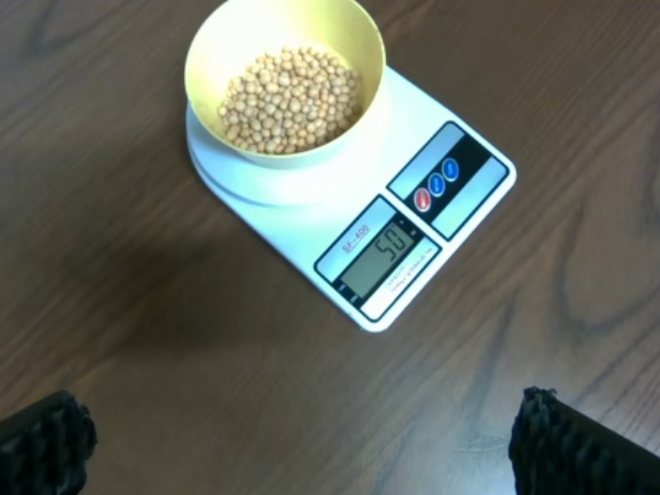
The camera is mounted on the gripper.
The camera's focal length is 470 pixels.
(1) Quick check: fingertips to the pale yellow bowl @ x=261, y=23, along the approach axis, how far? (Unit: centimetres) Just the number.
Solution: 27.4
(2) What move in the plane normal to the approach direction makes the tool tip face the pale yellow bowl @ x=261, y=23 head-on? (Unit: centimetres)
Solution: left by 2.9 and up by 7.4
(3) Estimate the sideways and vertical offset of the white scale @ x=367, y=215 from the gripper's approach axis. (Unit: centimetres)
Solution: right by 4.2 and down by 4.1
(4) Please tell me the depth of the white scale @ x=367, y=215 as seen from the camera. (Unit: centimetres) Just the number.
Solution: 31.3
